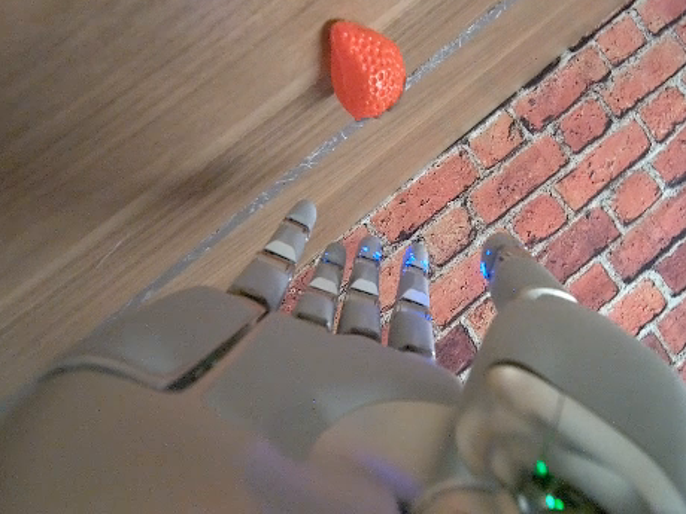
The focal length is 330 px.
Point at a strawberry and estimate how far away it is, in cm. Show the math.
Pixel: (366, 54)
Endpoints: (331, 71), (403, 68)
Apparent size = sqrt((403 - 331)**2 + (71 - 68)**2) = 72 px
True size ~ 3.9 cm
Depth = focal length * true size / apparent size = 330 * 3.9 / 72 = 17.9 cm
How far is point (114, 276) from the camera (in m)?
0.210
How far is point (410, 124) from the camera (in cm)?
35.1
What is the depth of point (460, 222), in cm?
53.2
